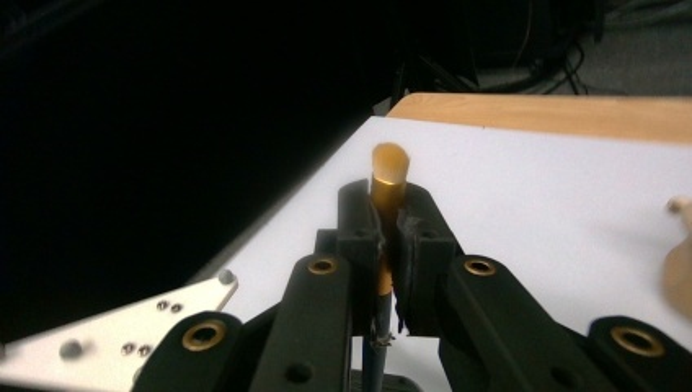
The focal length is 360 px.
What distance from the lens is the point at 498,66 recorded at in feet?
5.12

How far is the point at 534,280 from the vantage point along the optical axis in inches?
11.43

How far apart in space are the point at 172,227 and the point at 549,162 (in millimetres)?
987

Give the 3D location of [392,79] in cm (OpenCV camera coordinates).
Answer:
(20.8, -51.5, 156.9)

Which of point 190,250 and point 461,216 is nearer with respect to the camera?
point 461,216

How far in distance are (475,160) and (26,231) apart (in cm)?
96.5

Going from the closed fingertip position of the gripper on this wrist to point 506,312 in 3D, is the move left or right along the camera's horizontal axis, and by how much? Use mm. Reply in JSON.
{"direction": "right", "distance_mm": 18}

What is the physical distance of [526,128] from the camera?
449 millimetres

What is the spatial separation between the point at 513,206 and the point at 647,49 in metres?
1.51

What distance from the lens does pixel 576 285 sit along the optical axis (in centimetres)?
27.4

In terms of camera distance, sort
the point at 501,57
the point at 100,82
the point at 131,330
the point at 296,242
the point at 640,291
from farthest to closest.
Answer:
the point at 501,57
the point at 100,82
the point at 296,242
the point at 640,291
the point at 131,330

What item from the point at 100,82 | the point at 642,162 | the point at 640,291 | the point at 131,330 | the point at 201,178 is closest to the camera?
the point at 131,330

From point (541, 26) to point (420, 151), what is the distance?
1.26m

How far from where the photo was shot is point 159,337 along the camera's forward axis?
15.2 cm

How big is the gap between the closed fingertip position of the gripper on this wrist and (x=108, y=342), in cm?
12.8

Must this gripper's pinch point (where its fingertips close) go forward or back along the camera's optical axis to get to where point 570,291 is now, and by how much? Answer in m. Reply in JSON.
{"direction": "forward", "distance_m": 0.160}

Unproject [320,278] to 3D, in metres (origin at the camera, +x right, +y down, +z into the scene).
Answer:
(-0.005, 0.016, 0.068)

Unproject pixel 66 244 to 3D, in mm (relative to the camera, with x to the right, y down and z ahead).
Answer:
(-679, 118, 856)

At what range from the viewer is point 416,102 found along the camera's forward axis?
23.86 inches

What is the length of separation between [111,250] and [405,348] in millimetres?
913

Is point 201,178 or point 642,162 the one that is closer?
point 642,162

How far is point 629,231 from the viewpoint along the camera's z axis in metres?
0.29

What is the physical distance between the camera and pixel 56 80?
2.600ft

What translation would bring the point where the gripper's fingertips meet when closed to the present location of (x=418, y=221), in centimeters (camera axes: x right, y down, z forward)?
(0.8, -0.1, -2.9)

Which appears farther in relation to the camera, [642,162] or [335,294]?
[642,162]

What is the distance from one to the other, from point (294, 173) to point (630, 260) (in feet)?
3.75

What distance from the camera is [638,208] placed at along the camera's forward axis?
0.30m
